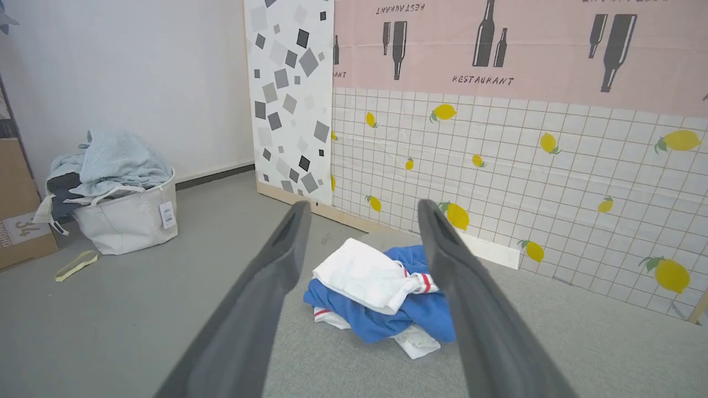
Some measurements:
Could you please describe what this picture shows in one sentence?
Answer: Between two dark gripper fingers, a pile of blue and white fabric lies on a grey floor in front of decorated wall panels, with a full white laundry basket or bag off to the left.
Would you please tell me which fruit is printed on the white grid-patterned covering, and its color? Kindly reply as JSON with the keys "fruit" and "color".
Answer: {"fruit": "lemon", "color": "yellow"}
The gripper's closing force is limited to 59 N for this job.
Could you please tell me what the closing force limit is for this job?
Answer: The closing force limit is 59 N.
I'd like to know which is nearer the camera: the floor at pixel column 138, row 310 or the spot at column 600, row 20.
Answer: spot at column 600, row 20
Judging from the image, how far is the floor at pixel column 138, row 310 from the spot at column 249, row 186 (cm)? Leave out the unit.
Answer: 102.4
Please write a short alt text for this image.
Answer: A gripper facing a heap of blue and white cloth on a grey floor.
